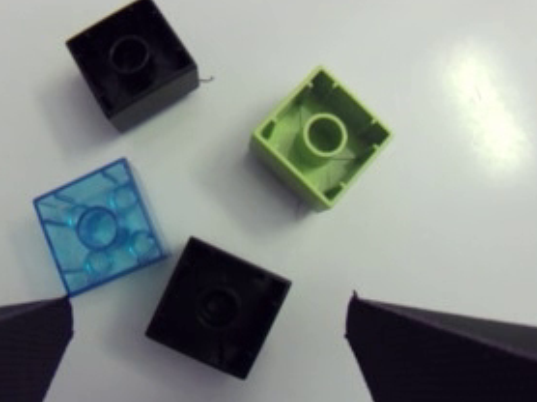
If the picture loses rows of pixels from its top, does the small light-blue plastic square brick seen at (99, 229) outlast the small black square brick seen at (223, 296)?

No

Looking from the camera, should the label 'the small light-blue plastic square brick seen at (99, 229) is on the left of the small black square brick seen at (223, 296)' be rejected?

No

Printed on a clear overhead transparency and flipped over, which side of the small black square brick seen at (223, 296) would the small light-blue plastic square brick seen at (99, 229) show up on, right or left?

Right

